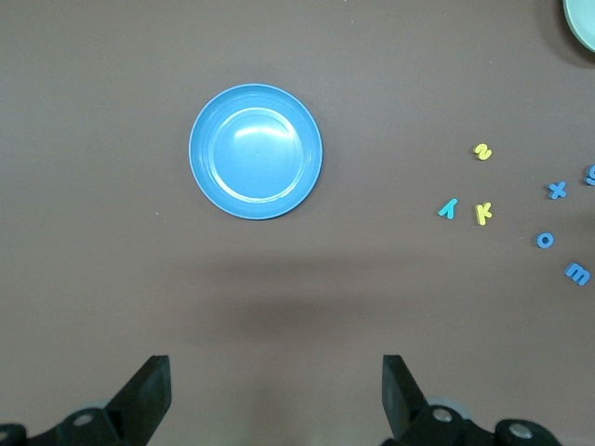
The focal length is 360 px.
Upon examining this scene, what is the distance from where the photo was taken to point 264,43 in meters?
0.531

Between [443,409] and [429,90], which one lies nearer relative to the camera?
[443,409]

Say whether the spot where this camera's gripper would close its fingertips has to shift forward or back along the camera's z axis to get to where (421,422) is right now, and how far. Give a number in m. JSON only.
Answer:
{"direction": "back", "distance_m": 0.061}

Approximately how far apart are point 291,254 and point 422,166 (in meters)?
0.246

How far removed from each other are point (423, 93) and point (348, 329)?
1.281ft

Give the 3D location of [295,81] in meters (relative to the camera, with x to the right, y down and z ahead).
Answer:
(-0.008, -0.219, 0.539)

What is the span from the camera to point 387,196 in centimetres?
56.4

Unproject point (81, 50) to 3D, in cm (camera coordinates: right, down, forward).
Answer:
(-32.7, -26.4, 53.2)

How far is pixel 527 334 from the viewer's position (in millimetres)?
598

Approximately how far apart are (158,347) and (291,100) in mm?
455

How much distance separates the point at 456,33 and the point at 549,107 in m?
0.183

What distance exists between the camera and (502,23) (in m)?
0.526

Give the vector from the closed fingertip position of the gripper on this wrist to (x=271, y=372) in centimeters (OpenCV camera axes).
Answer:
(-3.9, 18.3, 44.4)

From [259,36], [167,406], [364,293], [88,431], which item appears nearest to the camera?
[88,431]

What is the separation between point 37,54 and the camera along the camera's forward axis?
533mm

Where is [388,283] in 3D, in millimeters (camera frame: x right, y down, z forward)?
(142, 92, 585)

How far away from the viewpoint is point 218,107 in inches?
20.91

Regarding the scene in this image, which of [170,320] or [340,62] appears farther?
[170,320]

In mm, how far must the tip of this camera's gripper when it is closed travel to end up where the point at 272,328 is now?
446

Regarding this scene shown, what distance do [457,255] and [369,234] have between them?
0.484ft

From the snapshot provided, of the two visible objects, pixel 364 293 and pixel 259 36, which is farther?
pixel 364 293

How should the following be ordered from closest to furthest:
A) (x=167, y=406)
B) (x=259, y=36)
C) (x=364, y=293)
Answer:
1. (x=167, y=406)
2. (x=259, y=36)
3. (x=364, y=293)

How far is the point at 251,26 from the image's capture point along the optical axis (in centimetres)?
52.8

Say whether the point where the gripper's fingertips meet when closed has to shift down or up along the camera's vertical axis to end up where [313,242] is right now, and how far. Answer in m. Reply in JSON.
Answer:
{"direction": "up", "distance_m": 0.037}

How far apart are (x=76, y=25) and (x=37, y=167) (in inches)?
8.75

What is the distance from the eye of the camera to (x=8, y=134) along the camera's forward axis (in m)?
0.551

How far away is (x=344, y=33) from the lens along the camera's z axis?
52.9cm
